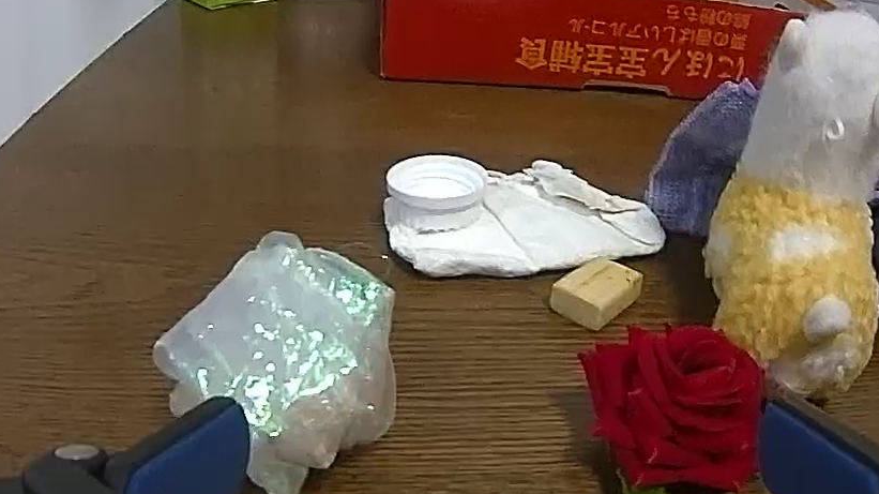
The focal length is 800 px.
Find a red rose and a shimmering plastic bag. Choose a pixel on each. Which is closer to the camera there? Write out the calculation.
Red rose: at (678, 399), depth ≈ 20.4 cm
Shimmering plastic bag: at (291, 335), depth ≈ 18.4 cm
Comparison: 18.4 < 20.4
Closer: shimmering plastic bag
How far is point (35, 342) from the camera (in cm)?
24.5
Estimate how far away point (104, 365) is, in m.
0.24
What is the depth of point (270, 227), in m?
0.33
